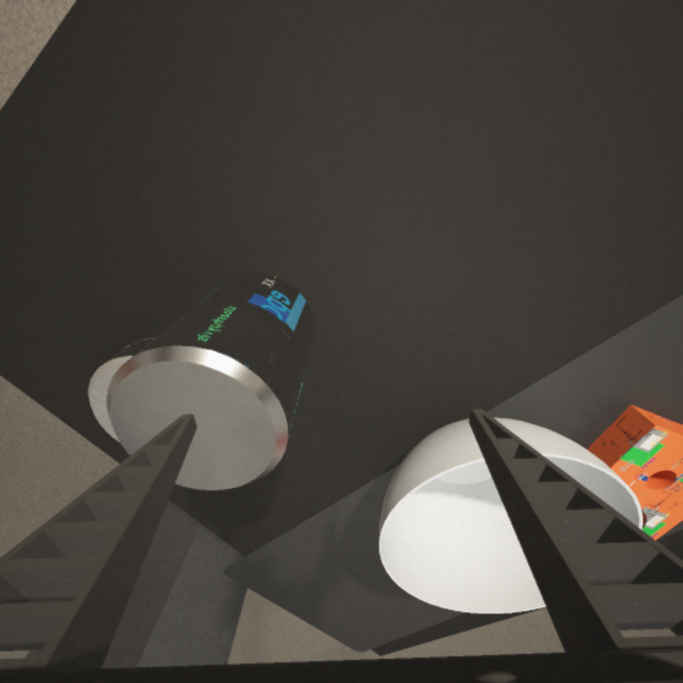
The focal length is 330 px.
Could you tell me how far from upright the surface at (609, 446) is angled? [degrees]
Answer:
0
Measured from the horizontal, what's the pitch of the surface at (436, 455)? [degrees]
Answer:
79
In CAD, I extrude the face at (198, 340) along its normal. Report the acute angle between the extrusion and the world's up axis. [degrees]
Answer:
89
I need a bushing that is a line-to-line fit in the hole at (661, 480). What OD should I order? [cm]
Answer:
2
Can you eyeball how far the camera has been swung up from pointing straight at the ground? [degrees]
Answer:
26
